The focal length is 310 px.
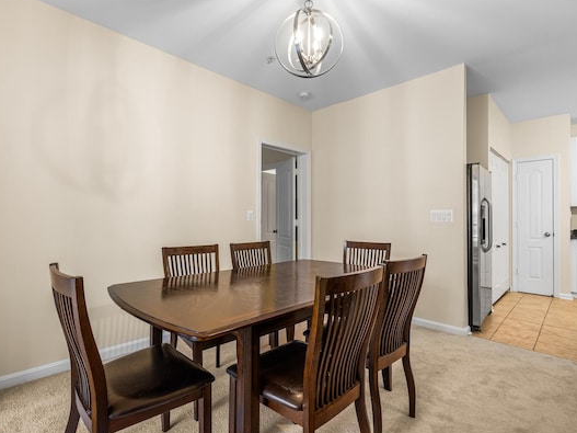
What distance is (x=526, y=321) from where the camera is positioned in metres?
3.66

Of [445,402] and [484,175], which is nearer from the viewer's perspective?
[445,402]

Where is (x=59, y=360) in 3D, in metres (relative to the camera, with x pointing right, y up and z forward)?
(-1.69, -1.06, 2.20)

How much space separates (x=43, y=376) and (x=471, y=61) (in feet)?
14.6

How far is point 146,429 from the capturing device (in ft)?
5.39

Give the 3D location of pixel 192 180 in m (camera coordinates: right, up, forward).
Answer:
(-0.97, 0.36, 3.06)

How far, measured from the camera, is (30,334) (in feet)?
6.81

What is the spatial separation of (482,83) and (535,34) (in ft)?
2.98

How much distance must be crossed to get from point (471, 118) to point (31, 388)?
4.88 meters

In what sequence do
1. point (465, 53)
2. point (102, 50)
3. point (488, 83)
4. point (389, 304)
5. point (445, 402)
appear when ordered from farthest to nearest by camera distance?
point (488, 83) > point (465, 53) > point (102, 50) > point (445, 402) > point (389, 304)

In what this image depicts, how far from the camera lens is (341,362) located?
4.27 ft

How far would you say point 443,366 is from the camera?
249 cm

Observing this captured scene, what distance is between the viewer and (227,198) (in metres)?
3.39

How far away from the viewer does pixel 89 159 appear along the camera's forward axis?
236cm

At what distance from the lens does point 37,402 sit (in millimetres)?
1818

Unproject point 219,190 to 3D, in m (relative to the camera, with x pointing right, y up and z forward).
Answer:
(-0.75, 0.28, 3.31)

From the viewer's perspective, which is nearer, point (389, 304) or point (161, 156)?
point (389, 304)

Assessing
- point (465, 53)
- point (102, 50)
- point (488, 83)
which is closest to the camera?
point (102, 50)

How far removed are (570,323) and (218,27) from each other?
4643 millimetres

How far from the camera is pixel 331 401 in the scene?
1276 mm

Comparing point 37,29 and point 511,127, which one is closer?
point 37,29

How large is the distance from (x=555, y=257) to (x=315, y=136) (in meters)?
3.83

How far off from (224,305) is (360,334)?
1.96ft
